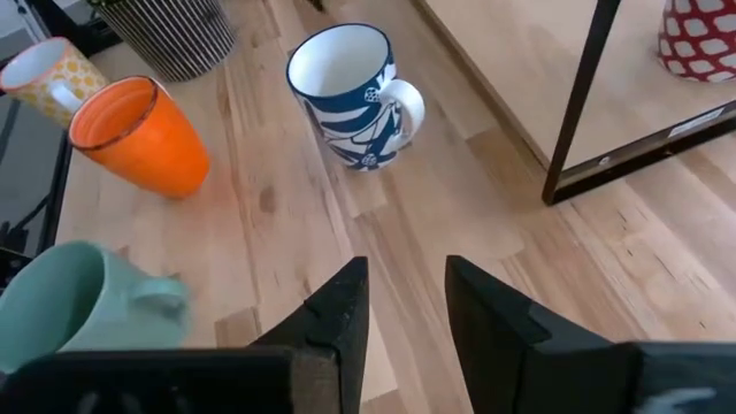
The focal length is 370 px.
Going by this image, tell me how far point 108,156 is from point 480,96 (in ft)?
1.13

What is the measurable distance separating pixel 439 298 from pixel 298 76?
0.20 meters

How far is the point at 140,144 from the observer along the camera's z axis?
1.055 ft

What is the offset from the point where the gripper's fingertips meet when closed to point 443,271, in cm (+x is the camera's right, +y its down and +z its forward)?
(4.3, 3.1, 18.3)

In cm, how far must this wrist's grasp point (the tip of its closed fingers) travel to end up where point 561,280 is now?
20.4

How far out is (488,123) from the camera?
352mm

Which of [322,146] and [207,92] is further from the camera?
[207,92]

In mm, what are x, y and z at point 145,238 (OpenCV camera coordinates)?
(-238, 31, 384)

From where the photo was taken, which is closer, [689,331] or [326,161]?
[689,331]

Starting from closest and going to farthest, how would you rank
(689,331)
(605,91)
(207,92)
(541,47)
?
(689,331), (605,91), (541,47), (207,92)

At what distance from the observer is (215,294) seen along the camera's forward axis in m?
0.33

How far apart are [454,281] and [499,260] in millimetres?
207

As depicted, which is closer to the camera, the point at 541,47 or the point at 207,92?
the point at 541,47

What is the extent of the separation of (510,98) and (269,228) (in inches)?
9.50

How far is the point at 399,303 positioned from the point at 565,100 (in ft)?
0.67

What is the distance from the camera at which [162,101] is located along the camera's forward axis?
33.2cm

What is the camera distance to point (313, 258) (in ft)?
1.07

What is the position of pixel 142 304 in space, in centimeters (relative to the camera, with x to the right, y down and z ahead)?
(-16.3, 6.7, 25.8)

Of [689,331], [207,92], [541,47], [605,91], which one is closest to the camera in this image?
[689,331]

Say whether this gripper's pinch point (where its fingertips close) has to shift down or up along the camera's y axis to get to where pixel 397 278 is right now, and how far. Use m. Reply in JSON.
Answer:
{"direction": "down", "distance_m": 0.038}

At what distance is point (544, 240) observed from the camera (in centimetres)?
28.5

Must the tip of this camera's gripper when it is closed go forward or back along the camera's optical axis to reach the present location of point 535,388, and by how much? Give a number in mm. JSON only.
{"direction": "back", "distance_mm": 51}

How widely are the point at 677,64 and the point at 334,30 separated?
262 mm

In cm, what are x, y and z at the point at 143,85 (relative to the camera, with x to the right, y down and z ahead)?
(-21.9, -11.6, 34.8)

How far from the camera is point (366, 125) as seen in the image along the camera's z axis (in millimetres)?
294

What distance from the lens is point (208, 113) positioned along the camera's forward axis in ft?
1.52

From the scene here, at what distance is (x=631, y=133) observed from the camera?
262mm
